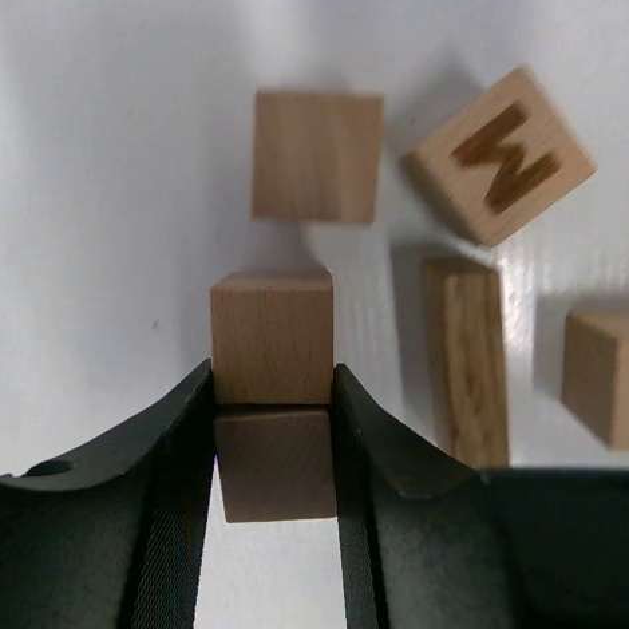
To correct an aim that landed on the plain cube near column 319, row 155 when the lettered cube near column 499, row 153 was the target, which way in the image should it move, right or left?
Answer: Right
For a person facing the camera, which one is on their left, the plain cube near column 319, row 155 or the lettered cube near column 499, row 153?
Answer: The lettered cube
